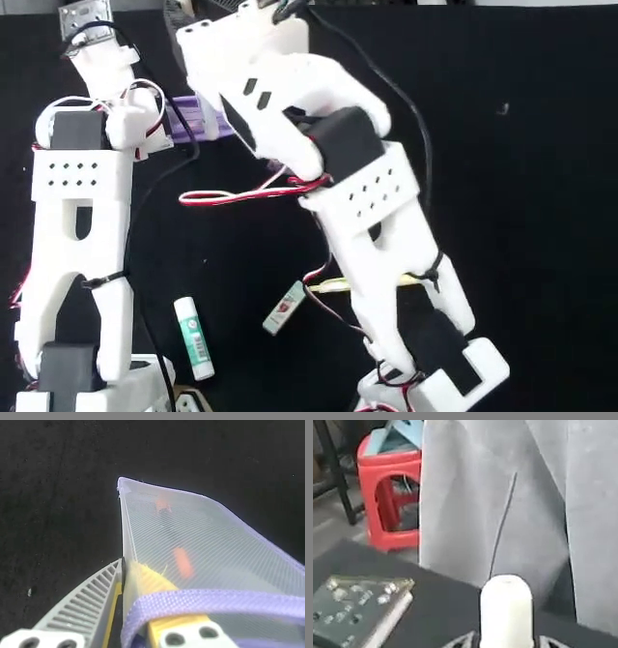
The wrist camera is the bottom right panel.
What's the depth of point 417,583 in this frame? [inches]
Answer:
~23.5 inches
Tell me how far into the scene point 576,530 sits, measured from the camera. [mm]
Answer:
~578 millimeters
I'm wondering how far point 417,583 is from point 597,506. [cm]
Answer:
~22.2 centimeters
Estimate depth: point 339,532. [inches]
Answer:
~73.7 inches
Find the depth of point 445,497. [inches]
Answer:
~27.2 inches
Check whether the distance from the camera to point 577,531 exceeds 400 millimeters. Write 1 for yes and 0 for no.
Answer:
1
